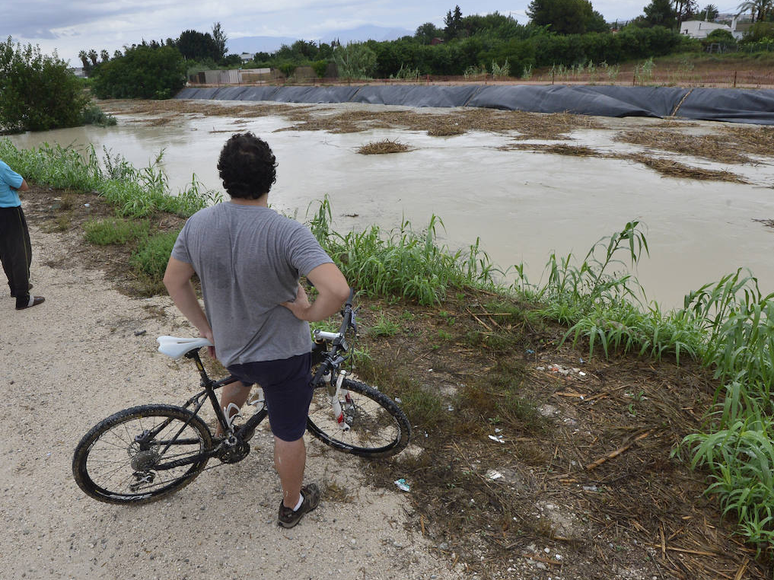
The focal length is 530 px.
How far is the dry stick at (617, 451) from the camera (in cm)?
272.3
